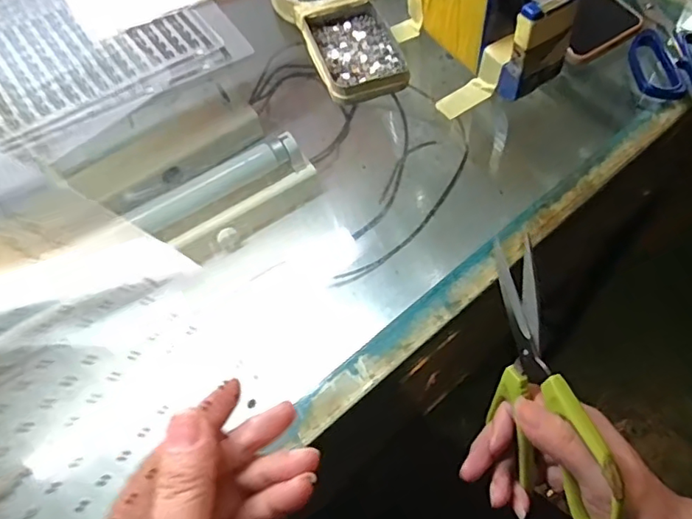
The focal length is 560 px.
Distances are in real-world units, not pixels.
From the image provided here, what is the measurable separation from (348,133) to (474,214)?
0.172 meters

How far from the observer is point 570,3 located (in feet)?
1.135

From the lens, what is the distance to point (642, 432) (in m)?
1.015

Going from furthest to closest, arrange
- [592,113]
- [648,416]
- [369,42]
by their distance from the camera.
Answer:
[648,416] > [592,113] > [369,42]

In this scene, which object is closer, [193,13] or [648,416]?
[193,13]

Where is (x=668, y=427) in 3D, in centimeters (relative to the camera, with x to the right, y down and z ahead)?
(63.4, 33.0, 101.5)

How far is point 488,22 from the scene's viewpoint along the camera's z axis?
0.380m

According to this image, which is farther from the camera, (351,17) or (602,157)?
(351,17)

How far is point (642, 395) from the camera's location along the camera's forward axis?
106.6 centimetres

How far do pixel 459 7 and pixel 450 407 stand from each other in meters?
0.314

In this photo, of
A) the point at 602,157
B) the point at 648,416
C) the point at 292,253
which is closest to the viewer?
the point at 602,157

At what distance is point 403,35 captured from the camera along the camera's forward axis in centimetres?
46.2

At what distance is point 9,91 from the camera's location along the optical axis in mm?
448

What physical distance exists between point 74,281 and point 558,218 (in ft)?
0.917

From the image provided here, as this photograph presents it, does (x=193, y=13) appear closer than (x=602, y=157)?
No

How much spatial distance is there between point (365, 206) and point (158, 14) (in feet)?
0.800

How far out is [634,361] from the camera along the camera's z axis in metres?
1.078

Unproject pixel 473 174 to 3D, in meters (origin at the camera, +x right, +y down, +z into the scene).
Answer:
(0.136, -0.090, 0.573)

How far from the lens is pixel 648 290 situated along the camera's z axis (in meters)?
1.009

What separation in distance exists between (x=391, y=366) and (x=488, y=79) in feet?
0.755

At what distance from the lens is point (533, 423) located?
27.4cm

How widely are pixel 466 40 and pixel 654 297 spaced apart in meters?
0.870

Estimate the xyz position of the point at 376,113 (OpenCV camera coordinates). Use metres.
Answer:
(0.037, -0.165, 0.634)
